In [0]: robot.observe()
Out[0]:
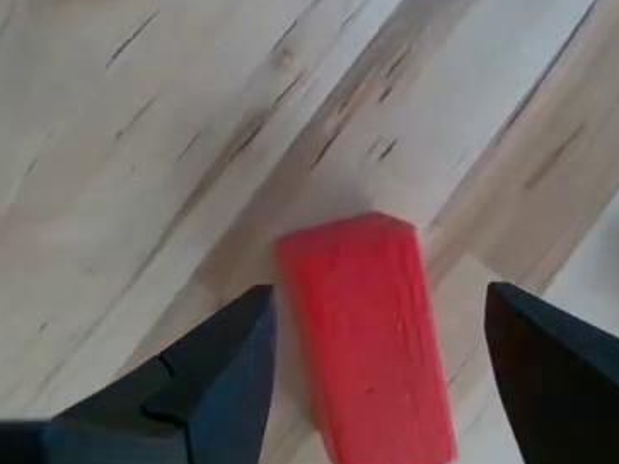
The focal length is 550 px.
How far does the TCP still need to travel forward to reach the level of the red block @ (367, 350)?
roughly 0.9cm
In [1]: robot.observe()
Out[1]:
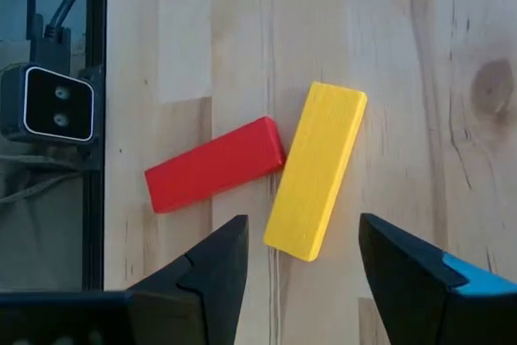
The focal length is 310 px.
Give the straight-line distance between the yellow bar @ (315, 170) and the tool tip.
roughly 5.6cm
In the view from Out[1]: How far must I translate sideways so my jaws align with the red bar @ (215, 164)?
4.7cm left
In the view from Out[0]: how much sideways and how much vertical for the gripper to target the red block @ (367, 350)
0.3cm left and 1.7cm down
